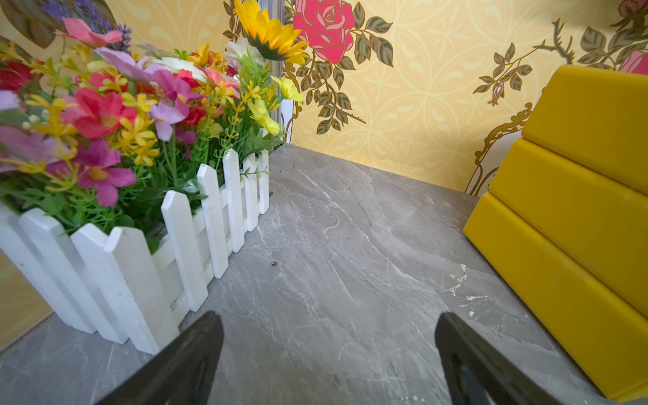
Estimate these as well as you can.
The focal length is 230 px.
**What's the depth of pixel (222, 103) in this frame (centimetres)? A rough figure will do. Use a full sentence.**
The distance between the camera and pixel (222, 103) comes out to 17 centimetres.

**What's the depth of pixel (282, 387) in this frame (centimetres)? A rough figure will do. Use a full sentence.**
The distance between the camera and pixel (282, 387) comes out to 18 centimetres.

**What's the depth of pixel (220, 66) in this frame (centimetres)? A rough figure will do. Use a full sentence.**
The distance between the camera and pixel (220, 66) comes out to 20 centimetres.

**What's the depth of pixel (475, 370) in this frame (centimetres)? A rough figure will do. Use a full sentence.**
The distance between the camera and pixel (475, 370) comes out to 7 centimetres.

**What's the depth of pixel (458, 183) in this frame (centimetres)? A rough figure will do. Use a full sentence.**
The distance between the camera and pixel (458, 183) comes out to 51 centimetres.

